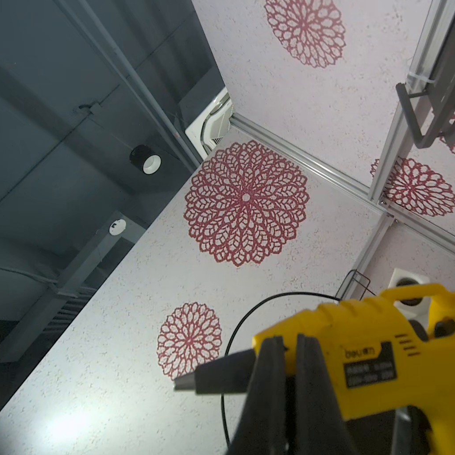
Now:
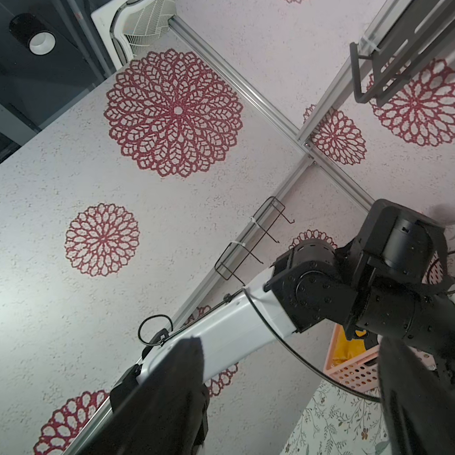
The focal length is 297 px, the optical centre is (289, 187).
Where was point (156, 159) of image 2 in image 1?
[230, 249]
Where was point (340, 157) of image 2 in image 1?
[425, 209]
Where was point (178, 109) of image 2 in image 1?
[246, 196]
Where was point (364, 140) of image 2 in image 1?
[448, 184]
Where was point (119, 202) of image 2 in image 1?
[201, 299]
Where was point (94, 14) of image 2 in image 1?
[187, 130]
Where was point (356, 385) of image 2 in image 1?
out of view
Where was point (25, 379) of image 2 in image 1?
out of view
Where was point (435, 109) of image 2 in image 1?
out of view
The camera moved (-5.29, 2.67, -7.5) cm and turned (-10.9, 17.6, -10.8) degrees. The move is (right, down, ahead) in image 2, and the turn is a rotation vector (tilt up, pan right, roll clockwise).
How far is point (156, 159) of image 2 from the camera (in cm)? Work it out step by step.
Same point in image 1: (230, 249)
Lens distortion: small, but non-square pixels can throw off triangulation
Depth by eye ≈ 83.8 cm
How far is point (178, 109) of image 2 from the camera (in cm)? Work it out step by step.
Same point in image 1: (246, 196)
Lens distortion: small, but non-square pixels can throw off triangulation
Depth by eye ≈ 88.5 cm
